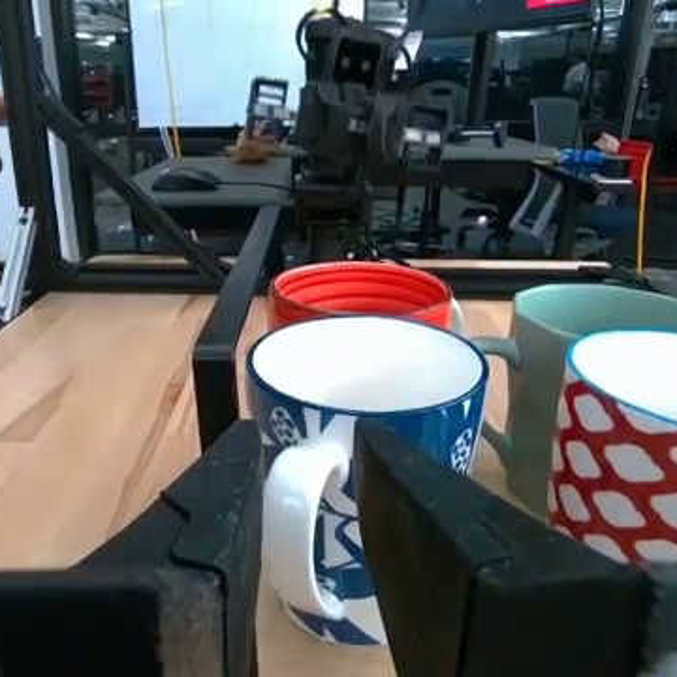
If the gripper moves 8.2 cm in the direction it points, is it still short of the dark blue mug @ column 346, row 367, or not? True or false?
True.
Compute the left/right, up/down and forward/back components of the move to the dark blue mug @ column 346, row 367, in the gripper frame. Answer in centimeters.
Right: 2.3 cm, down: 3.2 cm, forward: 11.2 cm.
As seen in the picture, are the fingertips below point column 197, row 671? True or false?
False.
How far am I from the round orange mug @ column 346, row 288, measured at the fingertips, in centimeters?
About 23.1 cm.
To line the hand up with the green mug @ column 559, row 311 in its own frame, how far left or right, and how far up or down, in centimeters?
Right: 14.6 cm, down: 4.0 cm.
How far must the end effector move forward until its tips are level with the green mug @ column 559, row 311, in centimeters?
About 20.5 cm.
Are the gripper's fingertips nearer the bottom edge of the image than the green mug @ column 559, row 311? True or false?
True.
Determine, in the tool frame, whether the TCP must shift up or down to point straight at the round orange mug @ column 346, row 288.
Down.
